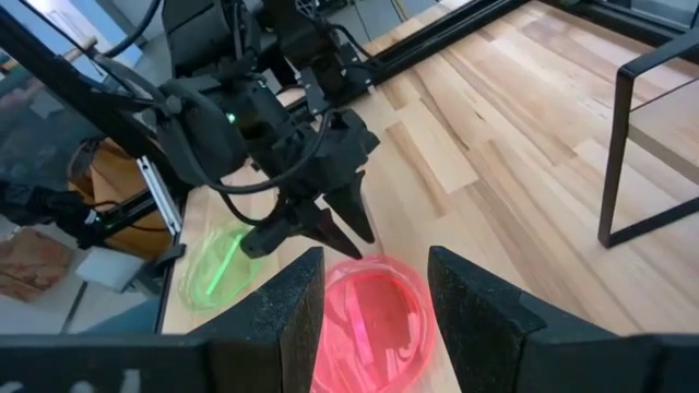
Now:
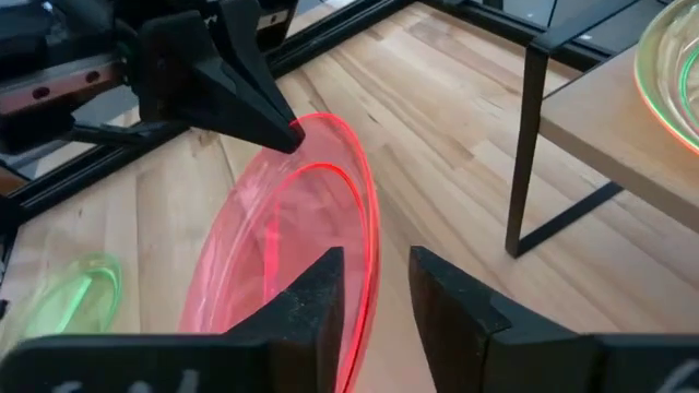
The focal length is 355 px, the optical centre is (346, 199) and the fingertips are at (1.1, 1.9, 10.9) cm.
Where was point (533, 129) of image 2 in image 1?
[622, 137]
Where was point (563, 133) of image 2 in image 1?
[650, 141]
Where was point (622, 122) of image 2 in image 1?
out of view
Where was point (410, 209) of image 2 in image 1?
[509, 199]
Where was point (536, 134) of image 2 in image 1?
[625, 142]
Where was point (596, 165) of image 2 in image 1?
[684, 172]
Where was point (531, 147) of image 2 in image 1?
[620, 153]
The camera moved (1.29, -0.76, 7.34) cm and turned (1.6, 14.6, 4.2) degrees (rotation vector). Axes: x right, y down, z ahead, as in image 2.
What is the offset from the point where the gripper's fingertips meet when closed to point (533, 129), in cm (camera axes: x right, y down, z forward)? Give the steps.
Same point in image 1: (622, 137)
Lens distortion: small
Corrected for the turn = (622, 137) rotated by (-1.6, -14.6, -4.2) degrees = (494, 141)
Disparity in x = 494 − 533 = -39 px
Pixels from centre = 494 − 346 = 148 px
Depth = (focal length × move right − pixels from centre × move ahead) / disparity = (355 × 1.29 − 148 × 7.34) / (-39) = (457.95 − 1086.32) / (-39) = -628.37 / (-39) = 16.1 cm
Right of the camera = (x − centre x) × depth / focal length = (533 − 346) × 16.1 / 355 = 8.5 cm
Down from the camera = (y − centre y) × depth / focal length = (129 − 199) × 16.1 / 355 = -3.2 cm
Offset = (right, down, depth) − fingertips = (8.5, -3.2, 16.1) − (1.1, 1.9, 10.9) = (7.4, -5.1, 5.2) cm
If I closed now, would that point be between the fingertips? no
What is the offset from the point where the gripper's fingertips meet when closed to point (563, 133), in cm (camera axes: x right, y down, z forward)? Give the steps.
Same point in image 1: (650, 141)
Lens distortion: small
Corrected for the turn = (650, 141) rotated by (-1.6, -14.6, -4.2) degrees = (514, 144)
Disparity in x = 514 − 563 = -49 px
Pixels from centre = 514 − 346 = 168 px
Depth = (focal length × move right − pixels from centre × move ahead) / disparity = (355 × 1.29 − 168 × 7.34) / (-49) = (457.95 − 1233.12) / (-49) = -775.17 / (-49) = 15.8 cm
Right of the camera = (x − centre x) × depth / focal length = (563 − 346) × 15.8 / 355 = 9.7 cm
Down from the camera = (y − centre y) × depth / focal length = (133 − 199) × 15.8 / 355 = -2.9 cm
Offset = (right, down, depth) − fingertips = (9.7, -2.9, 15.8) − (1.1, 1.9, 10.9) = (8.6, -4.8, 4.9) cm
If I closed now, would that point be between the fingertips? no
